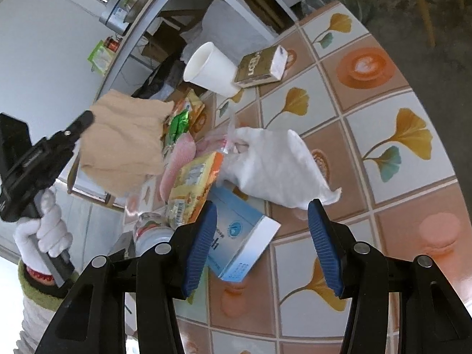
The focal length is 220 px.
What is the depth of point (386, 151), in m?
0.158
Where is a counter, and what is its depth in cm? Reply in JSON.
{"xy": [382, 95], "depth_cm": 18.0}
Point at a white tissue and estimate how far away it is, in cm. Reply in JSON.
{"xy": [278, 164], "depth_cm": 21.2}
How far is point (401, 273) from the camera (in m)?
0.063
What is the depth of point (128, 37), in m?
0.651
